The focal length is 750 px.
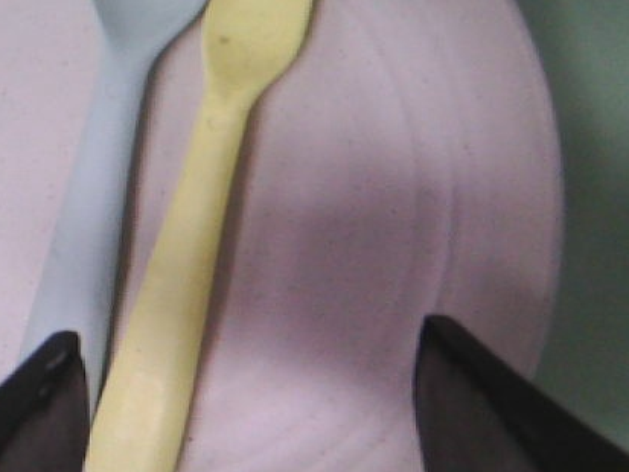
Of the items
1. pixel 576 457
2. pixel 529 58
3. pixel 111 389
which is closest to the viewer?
pixel 576 457

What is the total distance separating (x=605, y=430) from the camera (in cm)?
18.9

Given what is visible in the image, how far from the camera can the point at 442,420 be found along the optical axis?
106 millimetres

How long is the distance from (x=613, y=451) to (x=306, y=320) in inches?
4.19

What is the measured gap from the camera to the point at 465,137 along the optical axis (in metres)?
0.17

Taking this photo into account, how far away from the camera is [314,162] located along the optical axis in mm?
182

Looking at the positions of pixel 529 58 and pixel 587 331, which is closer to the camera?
pixel 529 58

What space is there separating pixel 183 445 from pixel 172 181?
2.51 inches

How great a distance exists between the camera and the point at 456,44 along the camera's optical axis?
17.0 centimetres

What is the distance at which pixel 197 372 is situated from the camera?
0.18m

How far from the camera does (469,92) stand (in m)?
0.17

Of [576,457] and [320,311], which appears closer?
[576,457]

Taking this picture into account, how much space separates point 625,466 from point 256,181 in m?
0.12

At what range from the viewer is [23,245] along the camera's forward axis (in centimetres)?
18.2

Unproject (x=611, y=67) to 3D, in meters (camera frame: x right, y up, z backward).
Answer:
(0.070, 0.040, -0.183)

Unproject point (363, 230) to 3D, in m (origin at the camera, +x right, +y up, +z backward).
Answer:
(0.012, 0.001, -0.183)

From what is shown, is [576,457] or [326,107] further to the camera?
[326,107]

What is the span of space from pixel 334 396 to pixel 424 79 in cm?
7.7

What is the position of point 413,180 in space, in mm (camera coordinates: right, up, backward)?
(24, 14, -183)

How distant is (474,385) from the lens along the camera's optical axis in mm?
95

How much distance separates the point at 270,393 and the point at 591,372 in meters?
0.08

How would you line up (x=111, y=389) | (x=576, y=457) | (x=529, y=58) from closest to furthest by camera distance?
(x=576, y=457) < (x=529, y=58) < (x=111, y=389)
